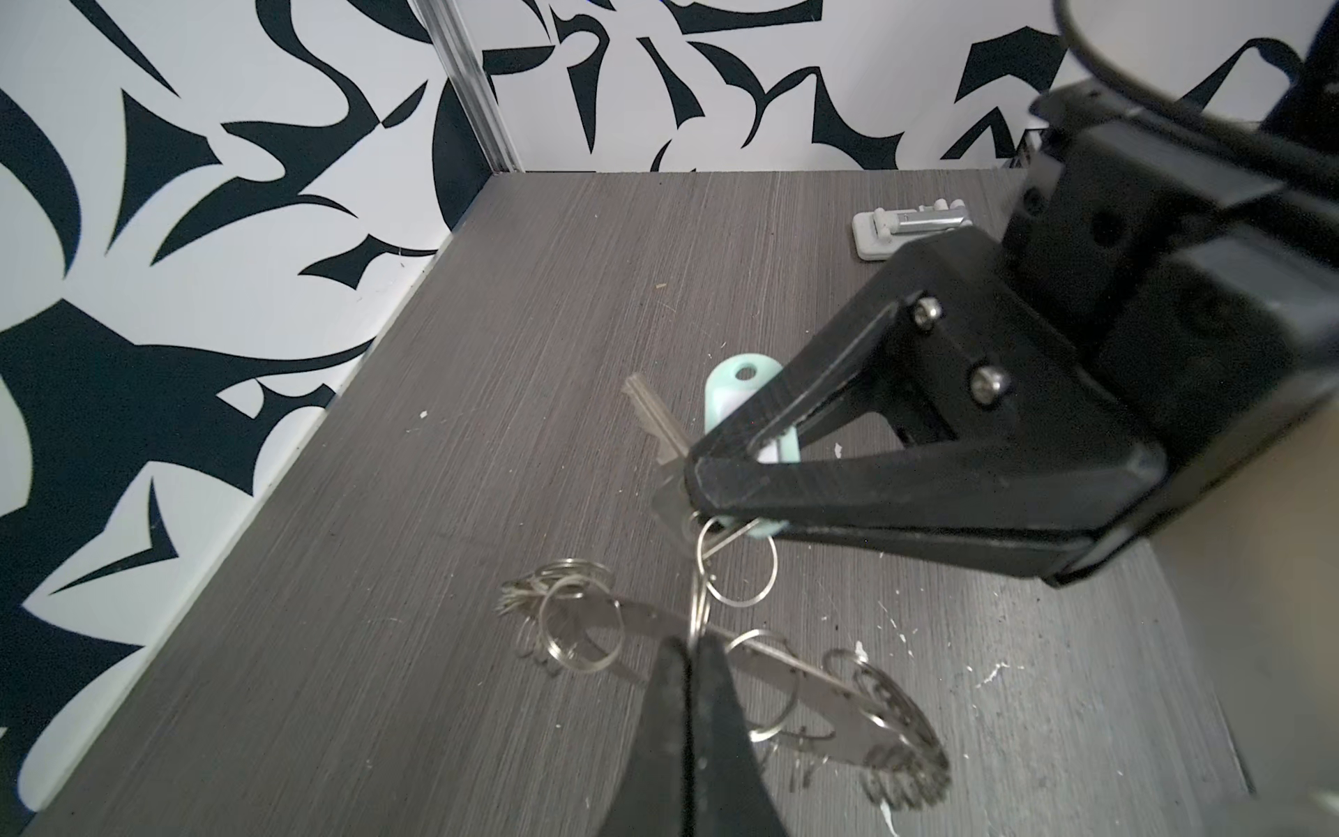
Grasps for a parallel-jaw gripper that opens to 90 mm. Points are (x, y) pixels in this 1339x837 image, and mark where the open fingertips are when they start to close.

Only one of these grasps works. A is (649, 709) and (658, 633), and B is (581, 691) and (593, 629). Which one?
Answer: B

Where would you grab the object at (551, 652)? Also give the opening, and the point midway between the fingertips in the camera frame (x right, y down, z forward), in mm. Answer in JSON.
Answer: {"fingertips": [[529, 655], [652, 671]], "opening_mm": 87, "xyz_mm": [-65, 164, 313]}

